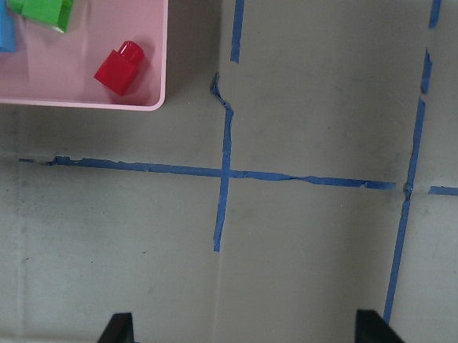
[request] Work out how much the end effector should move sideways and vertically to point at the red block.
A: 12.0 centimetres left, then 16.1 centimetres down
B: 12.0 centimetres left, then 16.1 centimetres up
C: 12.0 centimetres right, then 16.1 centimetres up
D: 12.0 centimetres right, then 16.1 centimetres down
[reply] B: 12.0 centimetres left, then 16.1 centimetres up
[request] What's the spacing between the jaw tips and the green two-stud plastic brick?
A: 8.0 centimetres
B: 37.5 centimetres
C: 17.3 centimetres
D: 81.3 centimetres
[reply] B: 37.5 centimetres
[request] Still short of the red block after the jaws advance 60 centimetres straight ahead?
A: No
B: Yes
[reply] A: No
